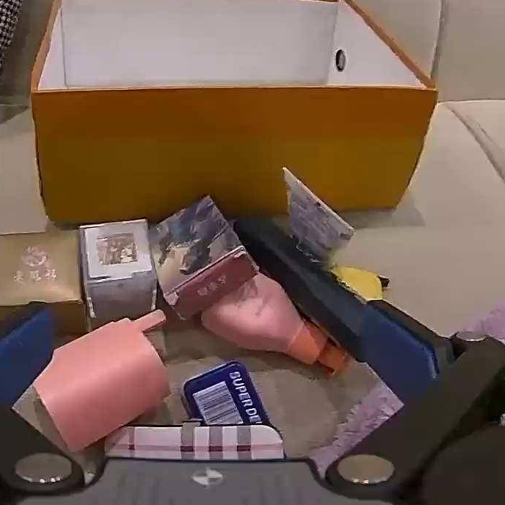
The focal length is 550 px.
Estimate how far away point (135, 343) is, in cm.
29.5
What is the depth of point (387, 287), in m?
0.395
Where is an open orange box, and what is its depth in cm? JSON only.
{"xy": [234, 144], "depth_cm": 37.7}
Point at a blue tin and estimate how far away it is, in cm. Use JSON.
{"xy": [227, 393], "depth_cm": 31.7}
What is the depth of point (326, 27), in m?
0.545
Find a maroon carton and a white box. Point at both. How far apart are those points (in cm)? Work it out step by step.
Maroon carton: at (205, 258), depth ≈ 33.0 cm
White box: at (117, 265), depth ≈ 33.6 cm
Gap in the image plane ≈ 5.5 cm
Depth gap = 33.6 - 33.0 = 0.6 cm
Straight-line distance = √(gap in the image plane² + depth gap²) = √(5.5² + 0.6²) = 5.5 cm
